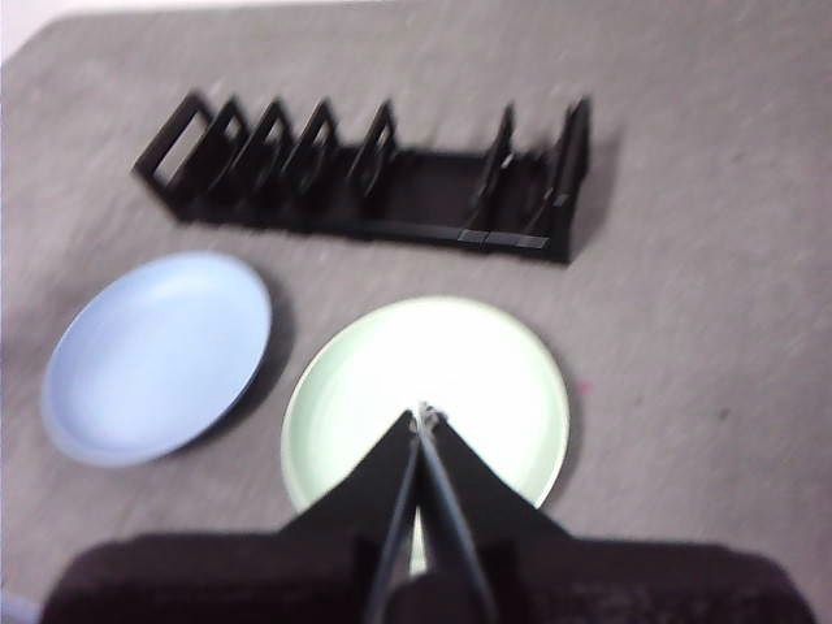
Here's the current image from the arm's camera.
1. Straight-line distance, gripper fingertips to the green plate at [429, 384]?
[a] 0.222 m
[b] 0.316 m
[b] 0.316 m
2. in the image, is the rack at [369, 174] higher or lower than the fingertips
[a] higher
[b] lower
[a] higher
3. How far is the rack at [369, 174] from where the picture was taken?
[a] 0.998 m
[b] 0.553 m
[b] 0.553 m
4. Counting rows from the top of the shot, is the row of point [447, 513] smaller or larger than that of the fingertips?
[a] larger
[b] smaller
[a] larger
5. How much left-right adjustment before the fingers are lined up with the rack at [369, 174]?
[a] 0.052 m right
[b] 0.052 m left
[b] 0.052 m left
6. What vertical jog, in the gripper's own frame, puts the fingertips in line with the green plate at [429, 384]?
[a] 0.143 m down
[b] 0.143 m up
[a] 0.143 m down
